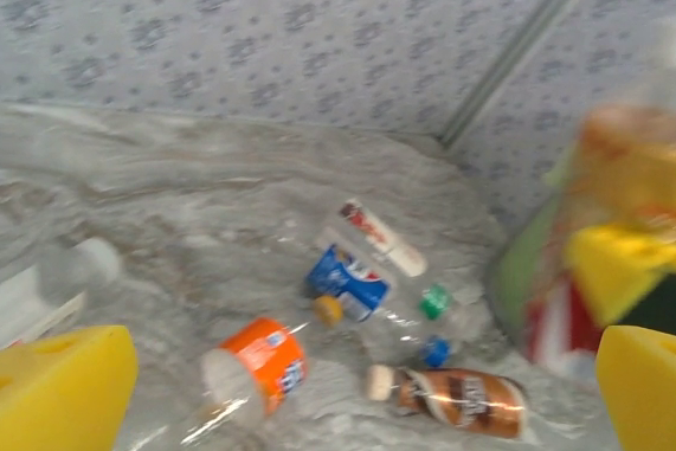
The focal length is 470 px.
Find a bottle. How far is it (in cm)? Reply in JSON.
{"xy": [472, 401], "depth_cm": 44.7}
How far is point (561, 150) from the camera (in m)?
0.80
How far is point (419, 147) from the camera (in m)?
0.88
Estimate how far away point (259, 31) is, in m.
0.59
